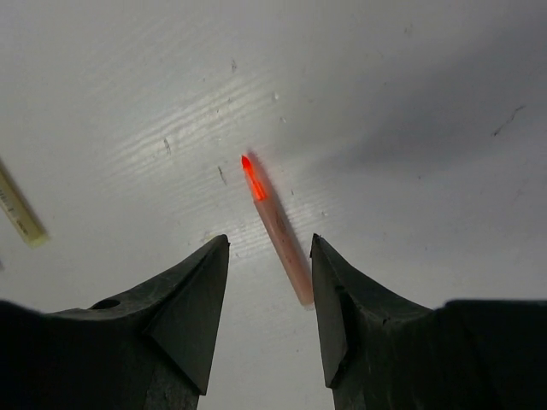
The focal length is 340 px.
distance from camera to the spot at pixel [67, 307]: 27.3cm
range to the spot at pixel [253, 160]: 19.2cm
the spot at pixel [504, 192]-the spot at pixel [232, 312] closer to camera: The spot at pixel [504, 192]
depth of the spot at pixel [456, 146]: 16.9cm
viewer distance to the spot at pixel [348, 124]: 17.5cm
the spot at pixel [373, 96] distance from viewpoint: 16.7cm
